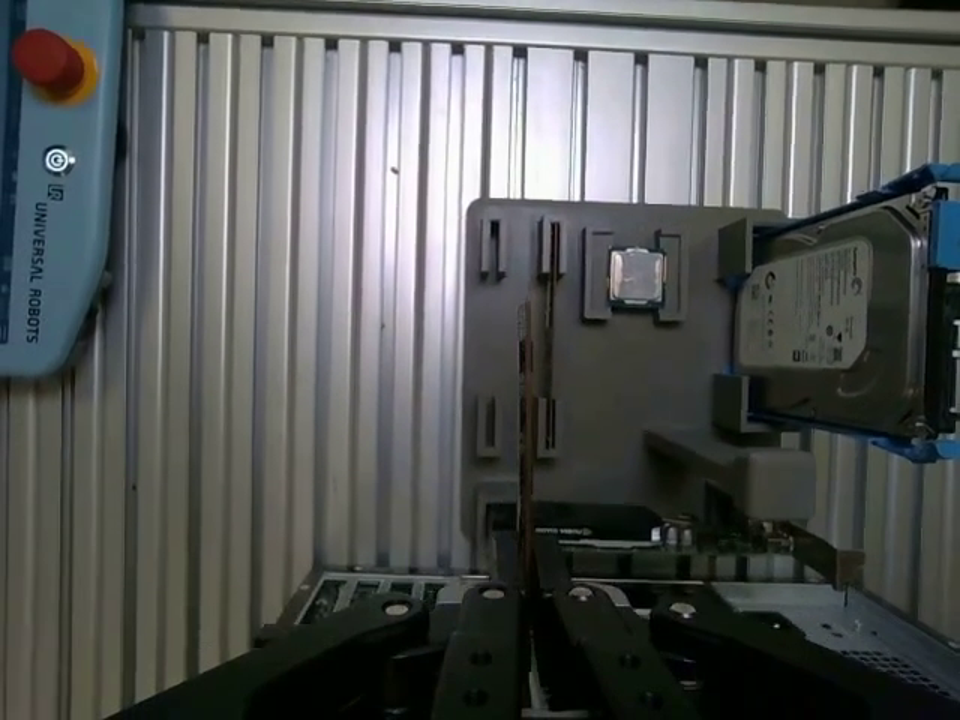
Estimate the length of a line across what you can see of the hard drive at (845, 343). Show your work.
Actual size ≈ 10.1 cm
Opposite edges: (841, 427), (853, 210)
Size in pixels = √((853 - 841)² + (427 - 210)²) = 217 px
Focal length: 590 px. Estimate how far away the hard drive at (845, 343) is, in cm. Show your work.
Distance from the camera = focal length × actual size / size in pixels = 590 × 10.1 / 217 = 27.5 cm
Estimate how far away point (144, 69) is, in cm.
36.5
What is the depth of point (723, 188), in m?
0.382
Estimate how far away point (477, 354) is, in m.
0.372
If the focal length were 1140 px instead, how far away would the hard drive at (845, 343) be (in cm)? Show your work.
Distance from the camera = focal length × actual size / size in pixels = 1140 × 10.1 / 217 = 53.1 cm
